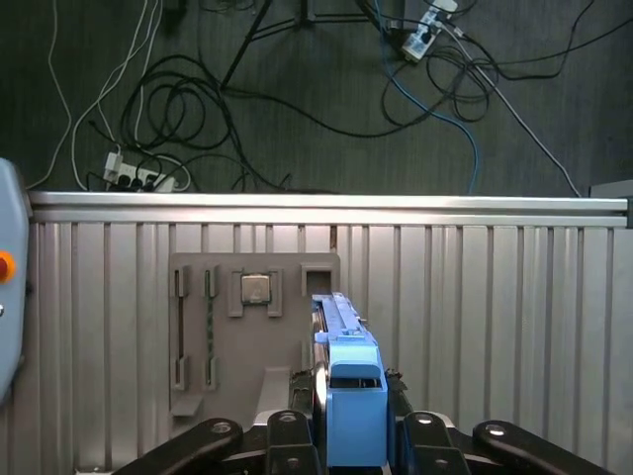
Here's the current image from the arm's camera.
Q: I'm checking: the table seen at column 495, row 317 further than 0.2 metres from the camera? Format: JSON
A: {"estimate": true}
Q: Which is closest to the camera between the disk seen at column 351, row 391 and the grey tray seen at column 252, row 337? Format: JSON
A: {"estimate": "disk"}
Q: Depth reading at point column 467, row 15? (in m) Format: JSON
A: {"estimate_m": 1.297}
